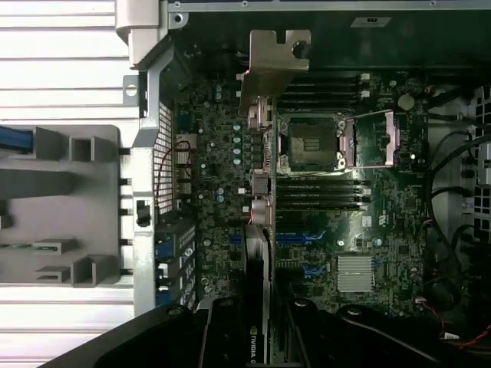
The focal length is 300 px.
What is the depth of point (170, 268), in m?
0.271
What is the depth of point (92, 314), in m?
0.400
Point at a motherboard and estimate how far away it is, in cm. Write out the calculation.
Pixel: (348, 245)
Opposite edges: (189, 193), (423, 193)
Apparent size = 423 − 189 = 234 px
Physical size ≈ 28.9 cm
Distance = focal length × physical size ÷ apparent size = 300 × 28.9 ÷ 234 = 37.1 cm
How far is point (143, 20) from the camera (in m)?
0.222
